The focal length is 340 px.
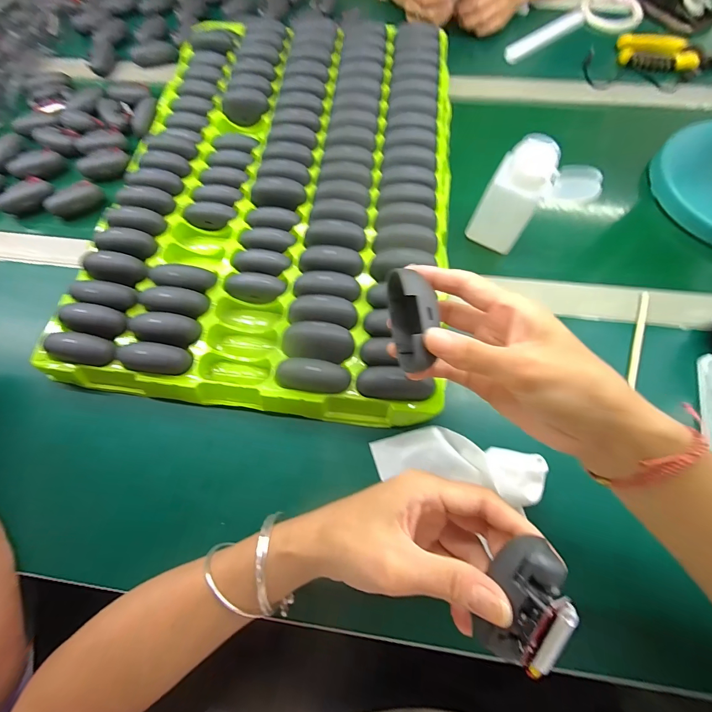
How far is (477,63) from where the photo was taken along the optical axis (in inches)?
21.29

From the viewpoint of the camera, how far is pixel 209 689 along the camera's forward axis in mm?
654

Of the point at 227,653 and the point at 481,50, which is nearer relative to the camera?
the point at 481,50

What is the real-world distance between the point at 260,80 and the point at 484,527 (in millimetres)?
569

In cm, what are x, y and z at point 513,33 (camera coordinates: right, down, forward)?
(24.9, -51.5, 54.8)

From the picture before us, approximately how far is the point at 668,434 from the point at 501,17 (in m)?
0.655

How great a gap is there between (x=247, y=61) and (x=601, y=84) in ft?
1.628

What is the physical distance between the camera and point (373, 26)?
0.484 meters

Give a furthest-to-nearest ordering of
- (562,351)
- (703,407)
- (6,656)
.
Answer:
(703,407) → (6,656) → (562,351)

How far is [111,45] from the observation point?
0.502 meters

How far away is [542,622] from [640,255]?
63.5cm

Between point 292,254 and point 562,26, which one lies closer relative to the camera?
point 292,254

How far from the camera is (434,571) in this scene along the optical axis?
0.610 feet

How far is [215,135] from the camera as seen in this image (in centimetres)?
43.8

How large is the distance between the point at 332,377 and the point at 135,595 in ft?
0.697

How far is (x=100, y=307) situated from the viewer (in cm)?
32.7

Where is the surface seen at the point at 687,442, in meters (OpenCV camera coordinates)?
(0.172, 0.045, 0.187)

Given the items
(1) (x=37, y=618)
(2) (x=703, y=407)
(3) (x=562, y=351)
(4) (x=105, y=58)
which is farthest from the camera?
(4) (x=105, y=58)

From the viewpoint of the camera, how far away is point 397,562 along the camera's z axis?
0.187 metres

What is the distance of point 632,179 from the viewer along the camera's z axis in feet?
1.615

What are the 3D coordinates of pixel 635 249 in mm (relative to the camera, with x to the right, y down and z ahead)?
(450, -174, 572)

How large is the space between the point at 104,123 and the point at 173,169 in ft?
0.540
